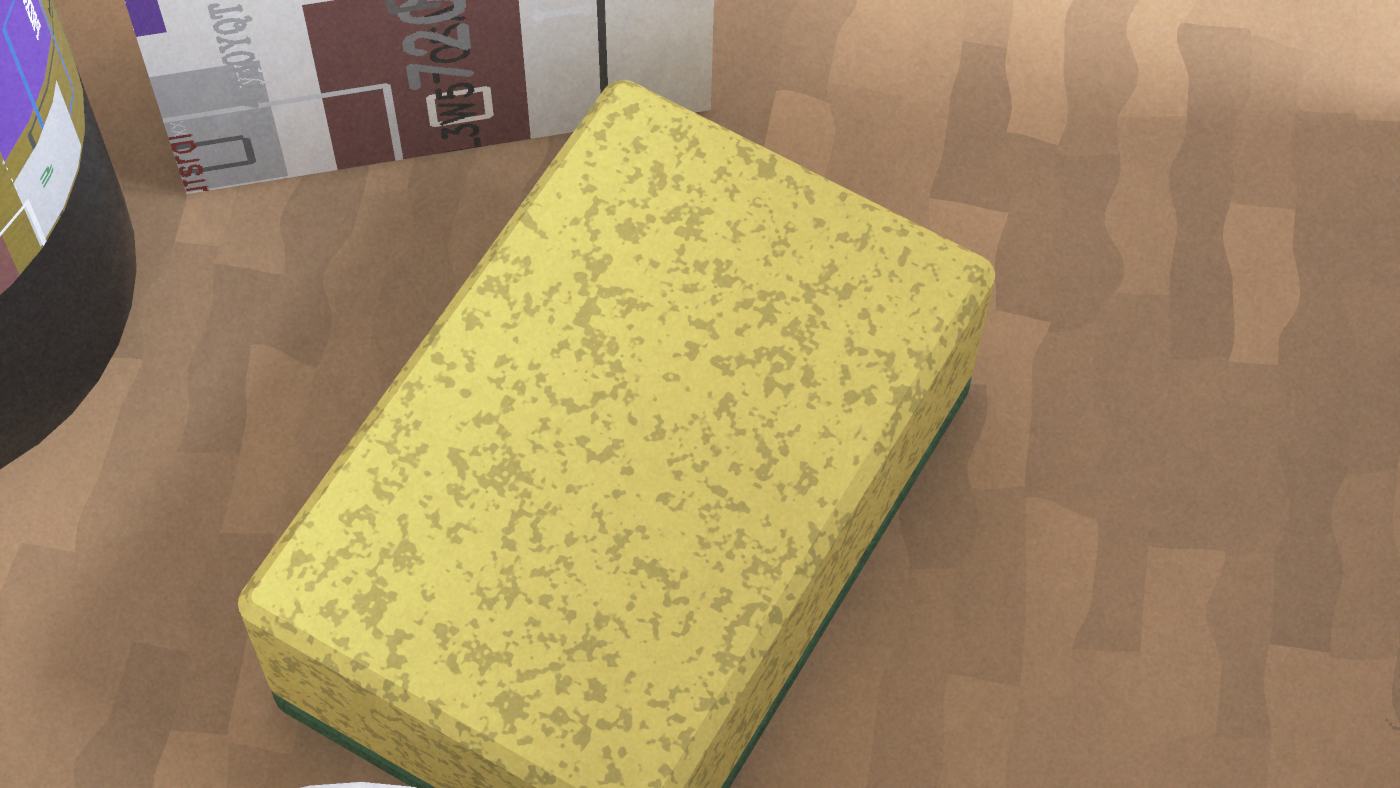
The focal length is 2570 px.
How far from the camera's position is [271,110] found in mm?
387

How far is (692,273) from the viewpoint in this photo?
0.355m

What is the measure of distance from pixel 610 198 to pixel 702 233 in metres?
0.014

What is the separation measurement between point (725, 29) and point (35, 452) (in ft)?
0.423

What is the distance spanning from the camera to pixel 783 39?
41.9cm

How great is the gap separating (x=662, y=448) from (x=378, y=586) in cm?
4.2

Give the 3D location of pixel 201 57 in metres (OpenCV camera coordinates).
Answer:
(-0.072, -0.049, 0.372)

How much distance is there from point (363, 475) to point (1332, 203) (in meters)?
0.164

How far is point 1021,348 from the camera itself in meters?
0.393

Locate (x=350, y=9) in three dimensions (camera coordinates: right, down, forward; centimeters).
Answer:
(-5.0, -5.5, 36.9)

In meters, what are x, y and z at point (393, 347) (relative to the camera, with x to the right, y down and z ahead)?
(-0.047, -0.007, 0.392)

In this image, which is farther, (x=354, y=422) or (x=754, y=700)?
(x=354, y=422)

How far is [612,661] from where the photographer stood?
0.329 metres

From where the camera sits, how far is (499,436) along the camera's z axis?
1.127 ft

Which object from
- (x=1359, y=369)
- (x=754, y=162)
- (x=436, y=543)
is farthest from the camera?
(x=1359, y=369)

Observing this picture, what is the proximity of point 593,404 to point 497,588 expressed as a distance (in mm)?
29

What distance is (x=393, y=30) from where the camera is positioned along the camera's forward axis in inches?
14.78

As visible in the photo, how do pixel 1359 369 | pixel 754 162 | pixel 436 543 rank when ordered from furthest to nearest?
pixel 1359 369, pixel 754 162, pixel 436 543

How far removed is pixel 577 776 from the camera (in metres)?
0.322

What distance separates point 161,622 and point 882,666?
10.4 cm

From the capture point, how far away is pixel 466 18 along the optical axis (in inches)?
14.82
